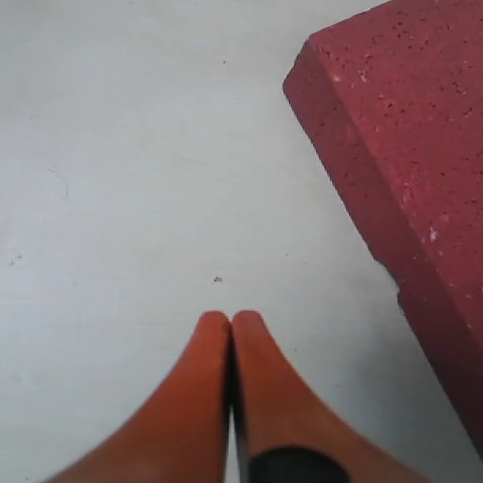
- fingers-to-red brick @ (448, 181) vertical offset, gripper frame: 1.4 centimeters up
- end effector lateral offset to the red brick @ (448, 181): 9.0 centimeters to the right
